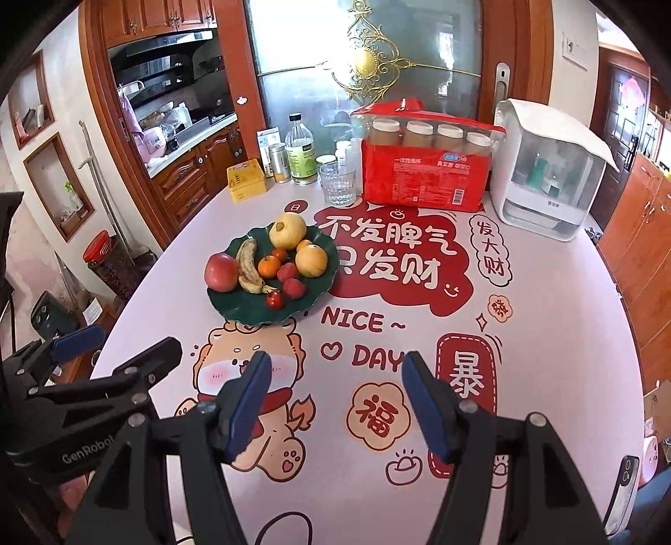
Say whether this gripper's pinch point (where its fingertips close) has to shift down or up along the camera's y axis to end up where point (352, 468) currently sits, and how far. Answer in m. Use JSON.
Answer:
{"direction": "down", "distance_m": 0.179}

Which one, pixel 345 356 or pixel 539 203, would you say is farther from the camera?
pixel 539 203

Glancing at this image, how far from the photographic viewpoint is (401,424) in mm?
283

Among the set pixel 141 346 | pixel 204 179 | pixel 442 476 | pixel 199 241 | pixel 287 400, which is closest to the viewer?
pixel 442 476

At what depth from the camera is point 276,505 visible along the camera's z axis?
22.4cm

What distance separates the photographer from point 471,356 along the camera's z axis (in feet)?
1.073

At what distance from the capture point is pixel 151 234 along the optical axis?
3.853 feet

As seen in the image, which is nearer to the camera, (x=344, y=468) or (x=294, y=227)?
(x=344, y=468)

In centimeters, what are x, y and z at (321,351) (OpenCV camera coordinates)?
(-2.2, 8.9, 35.8)

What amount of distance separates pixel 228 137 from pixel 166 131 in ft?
1.796

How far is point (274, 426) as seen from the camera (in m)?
0.292

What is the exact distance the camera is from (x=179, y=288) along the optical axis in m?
0.461

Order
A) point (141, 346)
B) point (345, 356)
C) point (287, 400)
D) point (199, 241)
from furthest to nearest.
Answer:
point (199, 241) > point (141, 346) > point (345, 356) > point (287, 400)

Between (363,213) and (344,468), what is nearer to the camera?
(344,468)

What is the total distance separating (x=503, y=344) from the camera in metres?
0.331

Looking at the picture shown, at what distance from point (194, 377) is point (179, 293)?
0.647 ft

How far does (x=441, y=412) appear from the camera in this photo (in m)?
0.072

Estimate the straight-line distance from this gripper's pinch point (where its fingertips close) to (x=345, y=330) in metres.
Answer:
0.247

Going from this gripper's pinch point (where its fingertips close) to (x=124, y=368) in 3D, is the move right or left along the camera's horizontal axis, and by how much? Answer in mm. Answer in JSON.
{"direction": "left", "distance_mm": 101}

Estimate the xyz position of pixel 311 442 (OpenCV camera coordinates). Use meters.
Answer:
(-0.032, 0.191, 0.278)

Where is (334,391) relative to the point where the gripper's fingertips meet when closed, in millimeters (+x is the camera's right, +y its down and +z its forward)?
(-4, 99, 190)

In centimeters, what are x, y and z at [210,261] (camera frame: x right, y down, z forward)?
(-20.9, -4.5, 38.8)

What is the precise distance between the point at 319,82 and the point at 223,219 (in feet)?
1.503

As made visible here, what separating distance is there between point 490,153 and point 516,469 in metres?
0.572

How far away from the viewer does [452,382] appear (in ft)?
1.007

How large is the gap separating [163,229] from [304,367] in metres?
1.278

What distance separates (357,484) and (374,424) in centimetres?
8.3
